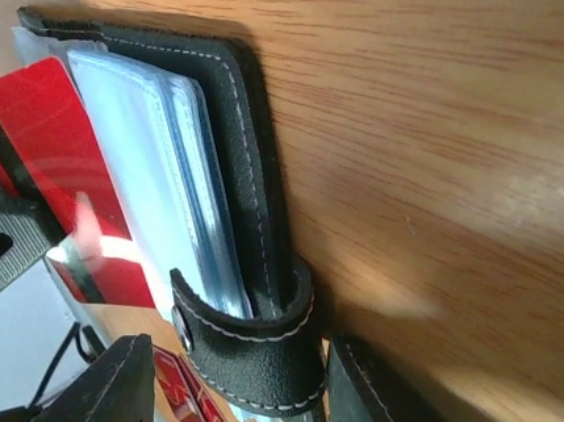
* **the red vip card near column 25, row 120 distance along gripper axis:** 7.6 cm.
* **the red vip card near column 25, row 120 left/right from fingers:** 6.5 cm left.
